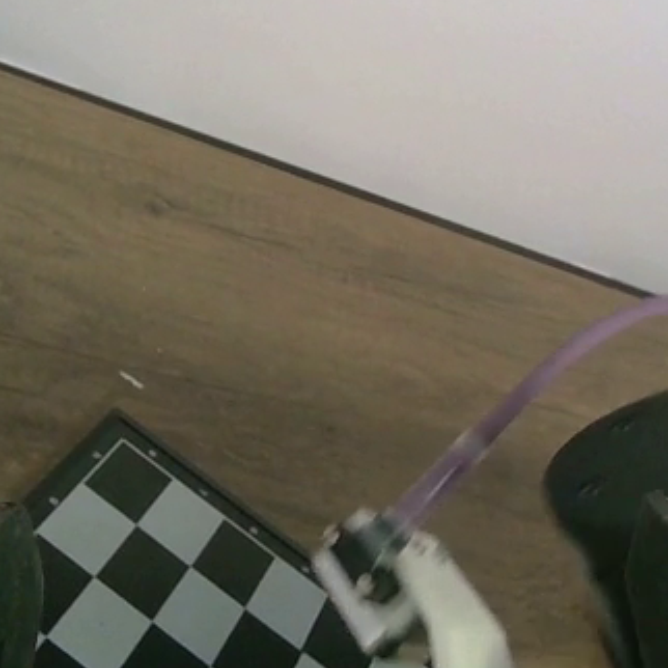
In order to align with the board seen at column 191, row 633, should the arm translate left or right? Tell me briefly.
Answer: Left, as far as I can tell.
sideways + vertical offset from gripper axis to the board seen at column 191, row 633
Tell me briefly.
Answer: It's 62 mm left and 227 mm down.
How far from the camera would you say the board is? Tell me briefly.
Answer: About 353 mm from the camera.
